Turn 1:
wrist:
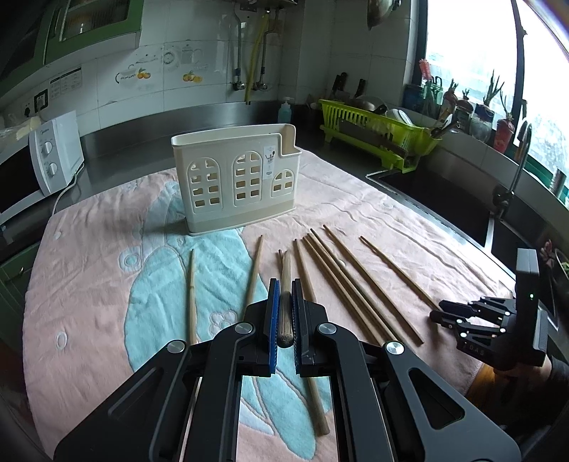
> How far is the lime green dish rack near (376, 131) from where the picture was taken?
Maybe 67.6 centimeters.
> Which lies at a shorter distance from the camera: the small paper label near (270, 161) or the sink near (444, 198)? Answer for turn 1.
The closer one is the small paper label.
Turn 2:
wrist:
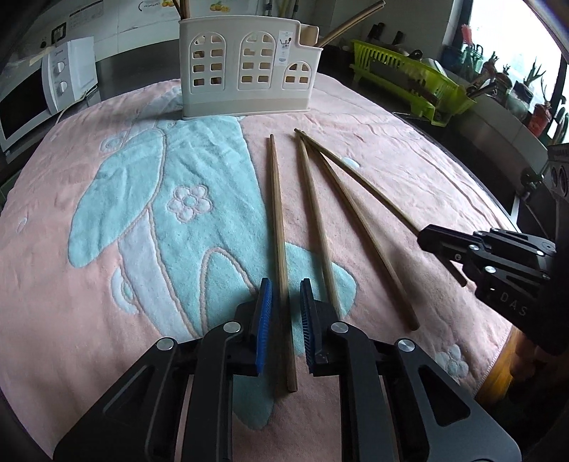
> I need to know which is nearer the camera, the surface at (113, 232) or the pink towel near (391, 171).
The surface at (113, 232).
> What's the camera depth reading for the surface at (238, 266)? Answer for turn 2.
Roughly 13.6 centimeters from the viewpoint.
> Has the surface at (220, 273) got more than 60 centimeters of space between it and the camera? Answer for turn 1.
no
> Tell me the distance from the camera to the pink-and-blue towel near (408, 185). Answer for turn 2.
I'd estimate 22.4 centimeters.
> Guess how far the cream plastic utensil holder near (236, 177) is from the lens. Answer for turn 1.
The depth is 29.3 centimeters.
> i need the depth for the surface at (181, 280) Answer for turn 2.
Roughly 12.3 centimeters from the viewpoint.
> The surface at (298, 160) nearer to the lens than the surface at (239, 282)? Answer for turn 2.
no
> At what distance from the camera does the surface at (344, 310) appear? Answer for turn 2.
Close to 12.7 centimeters.
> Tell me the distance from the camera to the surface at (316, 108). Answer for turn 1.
Roughly 100.5 centimeters.
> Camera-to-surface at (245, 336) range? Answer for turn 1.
7.0 centimeters.
